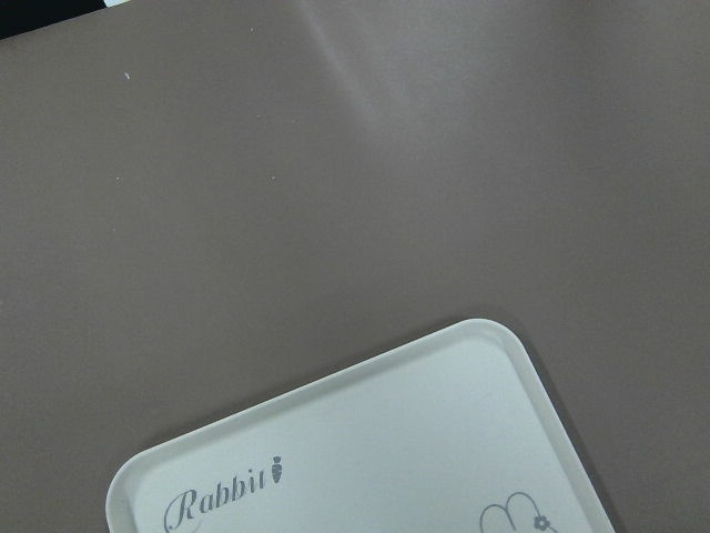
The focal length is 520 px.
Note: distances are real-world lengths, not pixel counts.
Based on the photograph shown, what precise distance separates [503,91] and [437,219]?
0.432 feet

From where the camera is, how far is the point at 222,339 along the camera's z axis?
380 millimetres

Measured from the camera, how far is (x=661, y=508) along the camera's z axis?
35.5 cm

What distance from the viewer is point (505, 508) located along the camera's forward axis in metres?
0.350

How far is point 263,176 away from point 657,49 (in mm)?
365

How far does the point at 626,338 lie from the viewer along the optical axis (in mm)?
386

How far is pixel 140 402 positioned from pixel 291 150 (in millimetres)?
223

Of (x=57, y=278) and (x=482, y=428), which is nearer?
(x=482, y=428)

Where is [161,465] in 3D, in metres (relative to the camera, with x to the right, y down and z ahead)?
(-0.133, 0.135, 0.354)

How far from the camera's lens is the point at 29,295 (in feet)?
1.266

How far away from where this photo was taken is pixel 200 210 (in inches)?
16.01

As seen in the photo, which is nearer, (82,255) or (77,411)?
(77,411)

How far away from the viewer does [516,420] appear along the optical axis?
36.5 cm

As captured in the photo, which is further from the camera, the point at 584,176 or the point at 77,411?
the point at 584,176

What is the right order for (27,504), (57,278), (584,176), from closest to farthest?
(27,504)
(57,278)
(584,176)

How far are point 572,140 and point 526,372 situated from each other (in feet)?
0.656

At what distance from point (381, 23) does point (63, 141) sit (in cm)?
28.6

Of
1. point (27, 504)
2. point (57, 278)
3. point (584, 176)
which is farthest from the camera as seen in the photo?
point (584, 176)

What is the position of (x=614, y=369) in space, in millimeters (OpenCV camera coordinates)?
(190, 73, 380)

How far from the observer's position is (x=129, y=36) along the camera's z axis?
17.63 inches

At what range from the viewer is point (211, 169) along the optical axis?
416 mm

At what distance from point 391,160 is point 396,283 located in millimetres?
104

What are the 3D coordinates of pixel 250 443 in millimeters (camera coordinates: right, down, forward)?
(-73, 121, 359)
